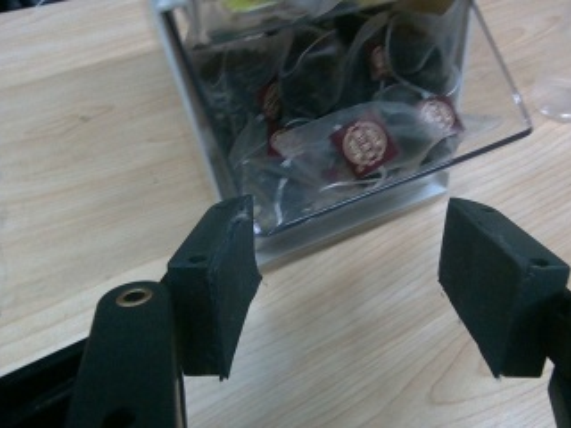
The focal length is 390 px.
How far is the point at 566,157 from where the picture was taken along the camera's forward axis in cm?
25.0

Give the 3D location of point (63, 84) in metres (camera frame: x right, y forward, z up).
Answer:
(-0.175, 0.319, 0.103)

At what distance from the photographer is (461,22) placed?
0.537ft

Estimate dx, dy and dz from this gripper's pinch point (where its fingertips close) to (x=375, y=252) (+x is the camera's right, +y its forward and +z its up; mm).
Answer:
(33, 102, -14)

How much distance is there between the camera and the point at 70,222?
0.24m

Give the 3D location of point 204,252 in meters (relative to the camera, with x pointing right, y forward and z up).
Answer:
(-0.016, 0.078, -0.008)

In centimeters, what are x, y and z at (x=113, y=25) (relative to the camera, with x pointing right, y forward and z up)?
(-15.9, 37.0, 17.5)

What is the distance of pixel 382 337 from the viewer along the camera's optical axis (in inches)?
7.30

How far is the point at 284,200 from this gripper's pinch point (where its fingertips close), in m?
0.05

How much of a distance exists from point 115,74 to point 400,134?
0.862ft

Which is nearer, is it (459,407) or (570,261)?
(459,407)

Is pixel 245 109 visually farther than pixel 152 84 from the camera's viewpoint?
No

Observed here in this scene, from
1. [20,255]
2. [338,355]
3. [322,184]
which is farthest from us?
[20,255]

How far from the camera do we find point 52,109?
301 millimetres

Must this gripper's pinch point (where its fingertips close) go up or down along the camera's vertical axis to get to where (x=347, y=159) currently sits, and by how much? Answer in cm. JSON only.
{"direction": "up", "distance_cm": 2.9}

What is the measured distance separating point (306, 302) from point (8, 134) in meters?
0.25

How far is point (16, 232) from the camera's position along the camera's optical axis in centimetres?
23.6

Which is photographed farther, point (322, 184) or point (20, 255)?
point (20, 255)

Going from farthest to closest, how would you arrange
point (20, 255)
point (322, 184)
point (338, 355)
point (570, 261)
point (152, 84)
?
point (152, 84) > point (20, 255) > point (570, 261) > point (338, 355) > point (322, 184)

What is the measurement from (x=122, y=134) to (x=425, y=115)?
0.21 metres

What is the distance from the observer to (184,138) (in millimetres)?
276

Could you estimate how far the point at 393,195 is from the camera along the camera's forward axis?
0.23m

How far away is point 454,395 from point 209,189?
175 millimetres

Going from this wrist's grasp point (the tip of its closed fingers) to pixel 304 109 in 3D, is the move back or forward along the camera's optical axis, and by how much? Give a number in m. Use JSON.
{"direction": "forward", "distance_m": 0.049}

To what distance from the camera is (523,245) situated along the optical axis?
0.248ft

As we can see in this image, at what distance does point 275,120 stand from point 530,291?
0.12 metres

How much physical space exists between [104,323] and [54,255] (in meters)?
0.19
